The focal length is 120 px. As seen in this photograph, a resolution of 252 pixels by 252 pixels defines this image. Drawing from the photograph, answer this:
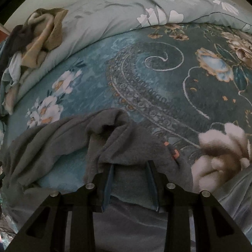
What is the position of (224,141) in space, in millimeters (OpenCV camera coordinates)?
(136, 19, 123)

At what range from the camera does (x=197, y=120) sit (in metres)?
0.143

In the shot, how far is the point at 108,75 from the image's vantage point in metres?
0.205

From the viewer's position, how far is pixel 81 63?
0.239 meters

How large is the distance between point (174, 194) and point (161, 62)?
19.7 cm

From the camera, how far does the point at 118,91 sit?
0.620ft

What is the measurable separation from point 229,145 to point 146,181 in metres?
0.129

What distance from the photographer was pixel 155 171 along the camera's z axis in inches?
3.69

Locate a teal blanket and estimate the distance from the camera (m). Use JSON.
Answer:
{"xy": [148, 81], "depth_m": 0.178}

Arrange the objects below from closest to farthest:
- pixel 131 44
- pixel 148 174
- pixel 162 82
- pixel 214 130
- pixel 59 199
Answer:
pixel 59 199 → pixel 148 174 → pixel 214 130 → pixel 162 82 → pixel 131 44

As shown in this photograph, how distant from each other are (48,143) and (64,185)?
80 mm

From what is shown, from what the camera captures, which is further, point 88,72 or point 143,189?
point 88,72

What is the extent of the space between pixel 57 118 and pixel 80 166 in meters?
0.116

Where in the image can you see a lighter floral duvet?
[110,17]

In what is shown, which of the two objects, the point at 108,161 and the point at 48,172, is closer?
the point at 108,161

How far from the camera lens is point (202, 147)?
132mm

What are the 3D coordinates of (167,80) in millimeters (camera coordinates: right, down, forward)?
(65, -71, 169)

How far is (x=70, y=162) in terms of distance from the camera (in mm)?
185

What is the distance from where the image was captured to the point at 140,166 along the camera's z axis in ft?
0.376
